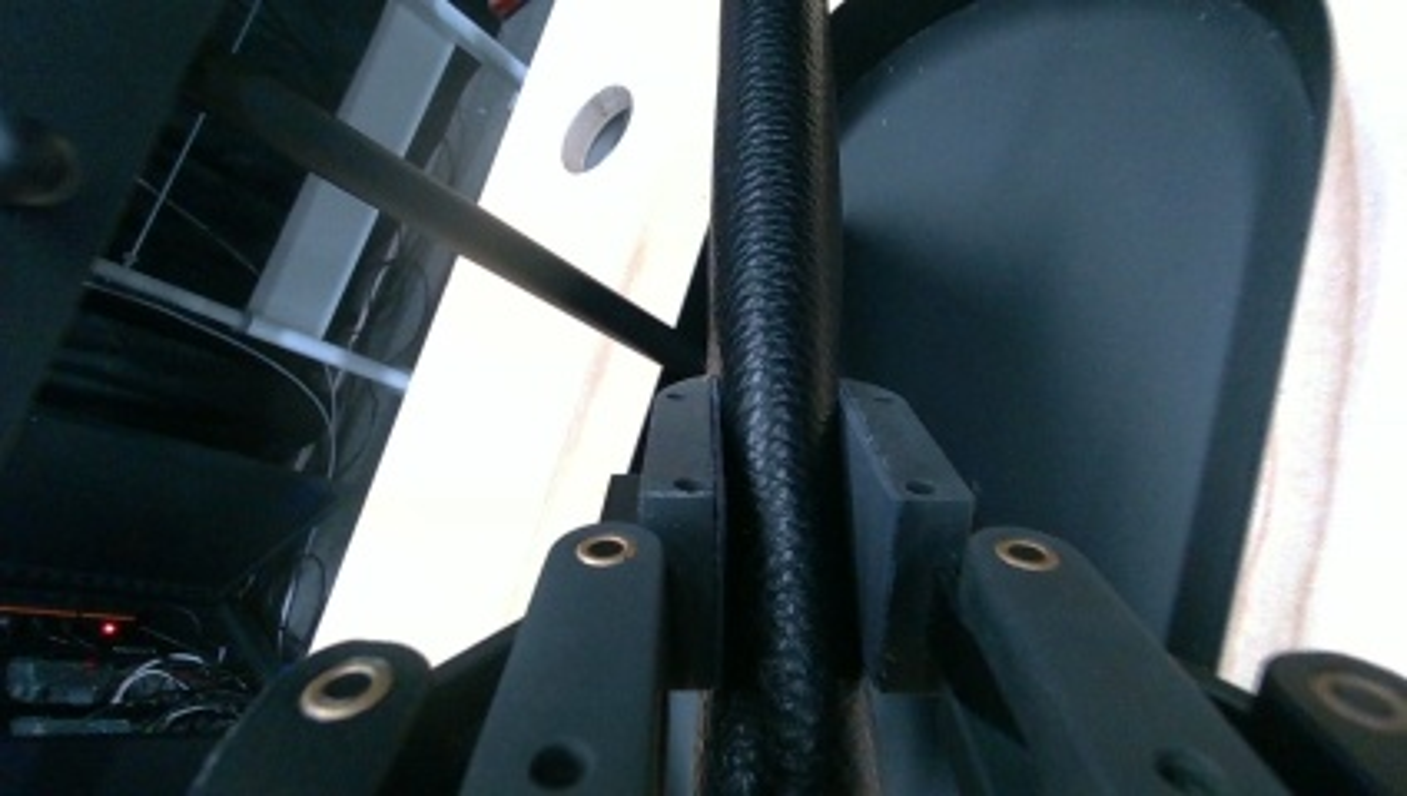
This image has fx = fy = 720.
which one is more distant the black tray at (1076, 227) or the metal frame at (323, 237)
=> Looks like the metal frame.
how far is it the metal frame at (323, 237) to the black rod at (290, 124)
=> Roughly 1.403 m in a straight line.
